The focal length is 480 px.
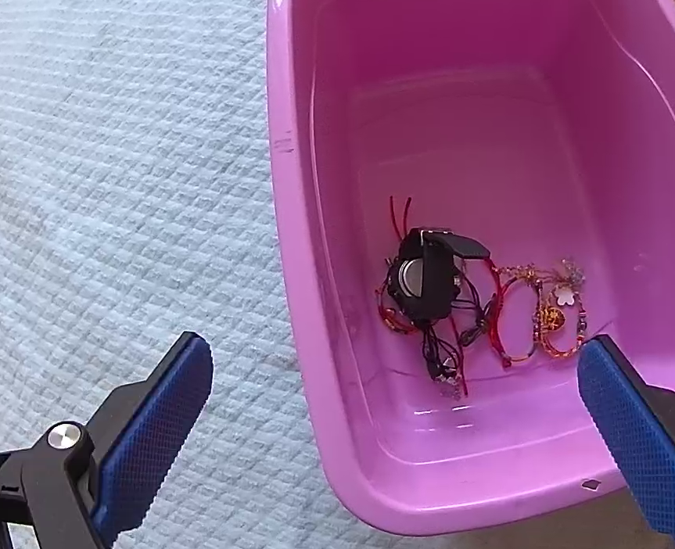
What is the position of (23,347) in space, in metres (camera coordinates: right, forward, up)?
(-0.327, 0.419, -0.087)

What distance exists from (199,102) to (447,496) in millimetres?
405

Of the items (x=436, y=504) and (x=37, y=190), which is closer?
(x=436, y=504)

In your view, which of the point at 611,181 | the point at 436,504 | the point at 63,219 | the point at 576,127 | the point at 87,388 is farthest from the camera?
the point at 63,219

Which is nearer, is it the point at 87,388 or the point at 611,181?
the point at 611,181

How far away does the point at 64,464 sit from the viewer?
0.074 m

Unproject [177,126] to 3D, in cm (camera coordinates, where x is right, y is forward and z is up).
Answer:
(-15.9, 43.6, 13.9)

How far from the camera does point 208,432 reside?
1.263 ft

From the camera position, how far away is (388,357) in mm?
377

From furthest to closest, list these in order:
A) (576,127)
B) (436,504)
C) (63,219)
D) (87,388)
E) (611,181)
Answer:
(63,219) → (87,388) → (576,127) → (611,181) → (436,504)

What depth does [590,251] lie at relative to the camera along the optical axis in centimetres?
37.1

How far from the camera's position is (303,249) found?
21.2 centimetres

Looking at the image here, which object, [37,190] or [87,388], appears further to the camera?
[37,190]

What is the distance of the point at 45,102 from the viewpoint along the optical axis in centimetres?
46.9

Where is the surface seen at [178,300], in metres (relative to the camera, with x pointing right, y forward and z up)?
(-0.140, 0.408, -0.026)

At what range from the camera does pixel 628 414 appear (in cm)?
8.6

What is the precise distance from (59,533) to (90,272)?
412 millimetres

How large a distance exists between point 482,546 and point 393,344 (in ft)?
0.627

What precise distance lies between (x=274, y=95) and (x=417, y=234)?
0.185 metres

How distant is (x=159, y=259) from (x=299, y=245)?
0.819ft

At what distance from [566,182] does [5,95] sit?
2.170ft

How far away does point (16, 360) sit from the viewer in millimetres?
418

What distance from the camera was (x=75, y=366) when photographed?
16.09 inches
